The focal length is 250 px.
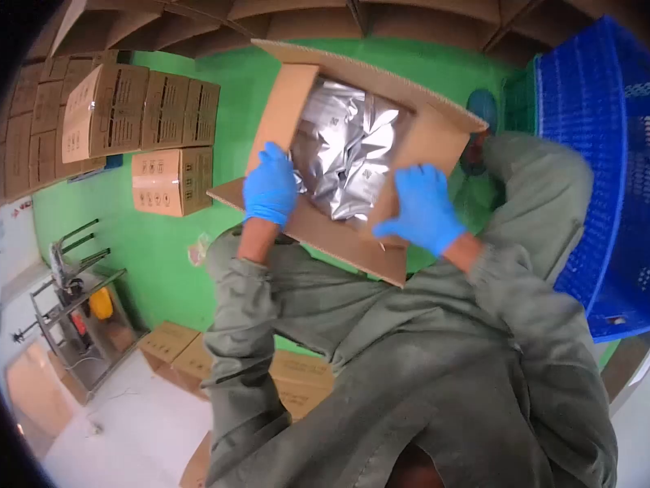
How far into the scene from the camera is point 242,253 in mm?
335

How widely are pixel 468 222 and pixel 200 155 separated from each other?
37.66 inches

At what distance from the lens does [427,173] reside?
33.0 centimetres

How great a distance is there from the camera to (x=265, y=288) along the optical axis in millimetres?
325

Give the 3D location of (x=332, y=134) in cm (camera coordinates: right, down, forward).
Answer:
(0.9, -20.2, 43.1)

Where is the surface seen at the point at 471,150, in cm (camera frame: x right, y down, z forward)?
(42.9, -28.4, 61.5)

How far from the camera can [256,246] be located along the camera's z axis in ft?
1.100

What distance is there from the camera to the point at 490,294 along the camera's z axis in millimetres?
255

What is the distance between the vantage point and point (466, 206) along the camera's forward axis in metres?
0.677

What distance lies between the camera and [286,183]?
34.7 centimetres

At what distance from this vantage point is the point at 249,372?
29.1cm

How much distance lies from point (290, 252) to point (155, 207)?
2.390 feet

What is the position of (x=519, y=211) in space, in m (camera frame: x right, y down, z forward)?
(0.291, -0.051, 0.290)

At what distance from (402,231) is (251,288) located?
0.224 metres

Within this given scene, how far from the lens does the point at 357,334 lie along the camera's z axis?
398mm
